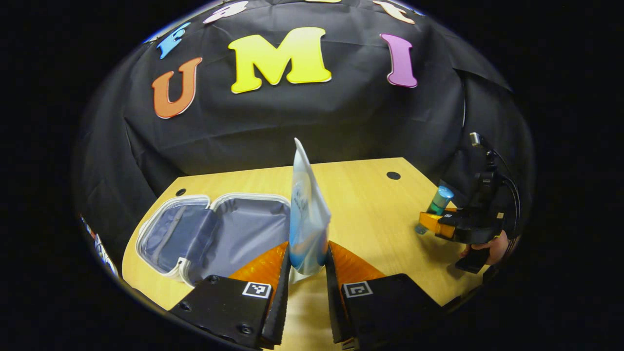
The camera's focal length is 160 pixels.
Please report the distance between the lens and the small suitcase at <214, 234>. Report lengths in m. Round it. 0.28 m
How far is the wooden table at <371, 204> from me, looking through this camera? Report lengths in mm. 403 mm
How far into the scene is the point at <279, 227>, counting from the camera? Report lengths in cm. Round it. 34 cm
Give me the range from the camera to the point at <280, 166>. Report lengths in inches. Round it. 24 in
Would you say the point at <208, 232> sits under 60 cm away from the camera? Yes
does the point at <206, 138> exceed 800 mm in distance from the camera No
